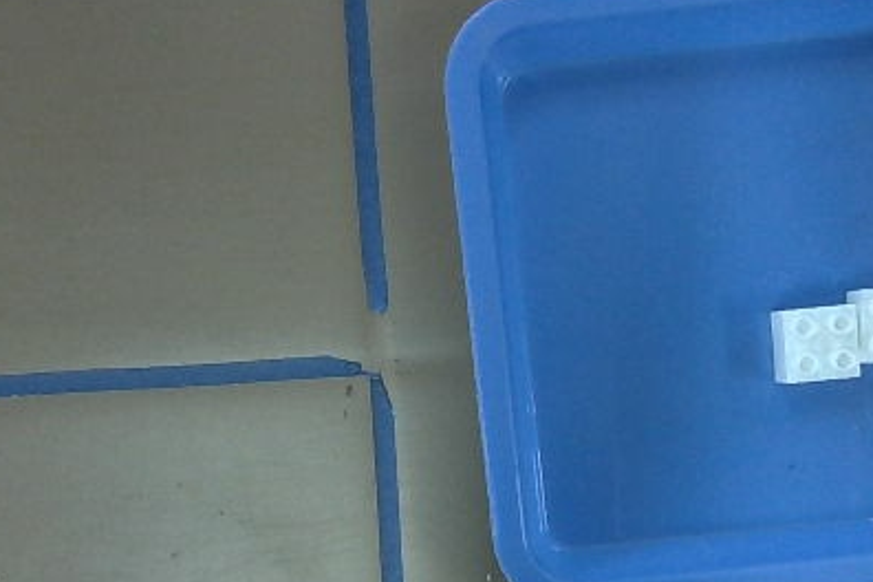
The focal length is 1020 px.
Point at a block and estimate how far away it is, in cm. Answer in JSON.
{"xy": [812, 340], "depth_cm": 44.5}
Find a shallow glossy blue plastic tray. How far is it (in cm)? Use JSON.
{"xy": [699, 153], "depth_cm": 45.7}
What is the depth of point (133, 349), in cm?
47.1
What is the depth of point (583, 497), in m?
0.47
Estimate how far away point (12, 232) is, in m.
0.47
